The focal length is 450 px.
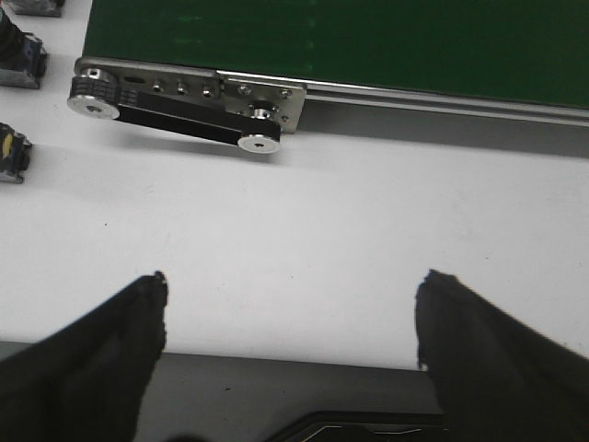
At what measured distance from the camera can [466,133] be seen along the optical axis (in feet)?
1.115

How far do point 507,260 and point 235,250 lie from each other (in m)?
0.190

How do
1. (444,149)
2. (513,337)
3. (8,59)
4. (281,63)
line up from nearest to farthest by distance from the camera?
1. (513,337)
2. (281,63)
3. (8,59)
4. (444,149)

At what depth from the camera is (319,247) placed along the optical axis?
0.310m

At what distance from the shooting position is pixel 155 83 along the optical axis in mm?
261

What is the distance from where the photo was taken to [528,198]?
0.331 m

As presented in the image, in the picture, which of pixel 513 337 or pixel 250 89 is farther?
pixel 250 89

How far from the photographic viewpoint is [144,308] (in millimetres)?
101

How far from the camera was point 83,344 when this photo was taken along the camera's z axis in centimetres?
7.9

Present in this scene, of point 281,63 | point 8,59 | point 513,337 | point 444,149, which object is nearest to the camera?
point 513,337

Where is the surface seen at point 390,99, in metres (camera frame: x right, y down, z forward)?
(0.057, -0.061, 0.273)

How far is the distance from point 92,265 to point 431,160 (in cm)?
24.5

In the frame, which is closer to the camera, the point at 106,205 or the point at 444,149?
the point at 106,205

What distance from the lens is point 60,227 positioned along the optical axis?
0.298 meters

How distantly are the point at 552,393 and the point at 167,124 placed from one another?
0.254 m

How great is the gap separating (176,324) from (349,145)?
171 mm

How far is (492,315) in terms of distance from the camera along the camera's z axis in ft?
0.294

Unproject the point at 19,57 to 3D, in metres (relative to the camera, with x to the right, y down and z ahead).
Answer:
(-0.178, -0.092, 0.293)

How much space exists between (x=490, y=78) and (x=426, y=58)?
1.58 inches

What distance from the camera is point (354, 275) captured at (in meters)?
0.307

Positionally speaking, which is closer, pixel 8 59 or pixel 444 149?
pixel 8 59

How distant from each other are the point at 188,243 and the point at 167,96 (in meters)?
0.097

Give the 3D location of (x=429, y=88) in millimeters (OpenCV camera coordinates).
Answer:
(79, -66, 267)
